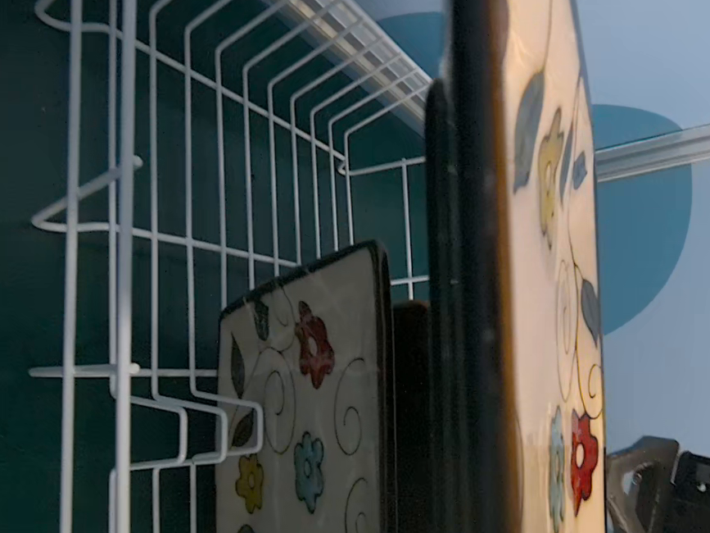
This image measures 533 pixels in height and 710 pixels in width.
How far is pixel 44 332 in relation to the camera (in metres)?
0.33

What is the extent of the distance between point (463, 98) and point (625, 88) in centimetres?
66.6

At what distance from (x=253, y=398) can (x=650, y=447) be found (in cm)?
22.9

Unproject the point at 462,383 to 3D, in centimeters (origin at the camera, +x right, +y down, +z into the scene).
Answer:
(1.4, 1.4, 6.6)

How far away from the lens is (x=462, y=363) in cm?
6.7

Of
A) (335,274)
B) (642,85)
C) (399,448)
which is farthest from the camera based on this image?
(642,85)

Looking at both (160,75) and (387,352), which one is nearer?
(387,352)

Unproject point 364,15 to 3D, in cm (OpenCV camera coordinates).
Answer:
(1.1, -16.7, 41.6)

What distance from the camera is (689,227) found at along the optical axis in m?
0.73

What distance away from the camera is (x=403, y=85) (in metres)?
0.51

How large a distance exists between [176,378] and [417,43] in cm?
37.5

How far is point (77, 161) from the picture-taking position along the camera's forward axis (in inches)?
13.81

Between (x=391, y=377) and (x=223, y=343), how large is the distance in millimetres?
197

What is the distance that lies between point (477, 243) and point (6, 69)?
13.33 inches

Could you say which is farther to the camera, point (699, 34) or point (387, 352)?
point (699, 34)

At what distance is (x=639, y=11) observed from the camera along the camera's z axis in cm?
49.8

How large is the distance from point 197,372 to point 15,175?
0.463ft

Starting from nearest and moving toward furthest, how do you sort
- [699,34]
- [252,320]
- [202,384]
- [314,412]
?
1. [314,412]
2. [252,320]
3. [202,384]
4. [699,34]

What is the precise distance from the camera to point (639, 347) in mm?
743

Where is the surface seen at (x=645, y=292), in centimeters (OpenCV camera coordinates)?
(43.5, 3.7, 74.9)

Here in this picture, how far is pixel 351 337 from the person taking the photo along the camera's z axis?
242mm

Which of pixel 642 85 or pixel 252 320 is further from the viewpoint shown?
pixel 642 85

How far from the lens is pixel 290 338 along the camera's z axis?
29.8 cm
